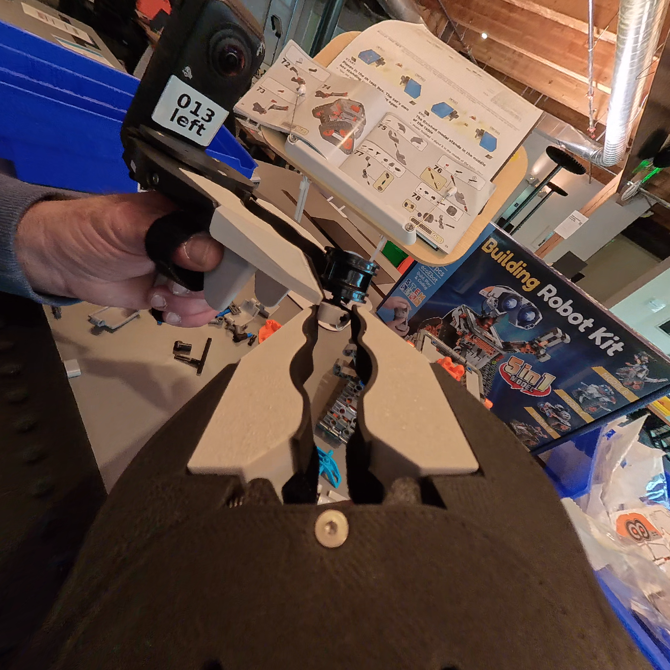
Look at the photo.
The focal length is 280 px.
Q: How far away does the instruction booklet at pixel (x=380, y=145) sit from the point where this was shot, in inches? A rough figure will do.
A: 15 in
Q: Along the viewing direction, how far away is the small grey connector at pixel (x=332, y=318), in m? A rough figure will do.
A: 0.13 m
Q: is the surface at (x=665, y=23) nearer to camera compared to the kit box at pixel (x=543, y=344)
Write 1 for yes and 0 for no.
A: 0
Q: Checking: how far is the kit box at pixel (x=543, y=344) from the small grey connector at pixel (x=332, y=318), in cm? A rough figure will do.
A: 35 cm
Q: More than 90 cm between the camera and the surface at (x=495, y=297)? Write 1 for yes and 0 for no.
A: 0
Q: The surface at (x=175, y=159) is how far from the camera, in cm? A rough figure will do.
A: 16 cm
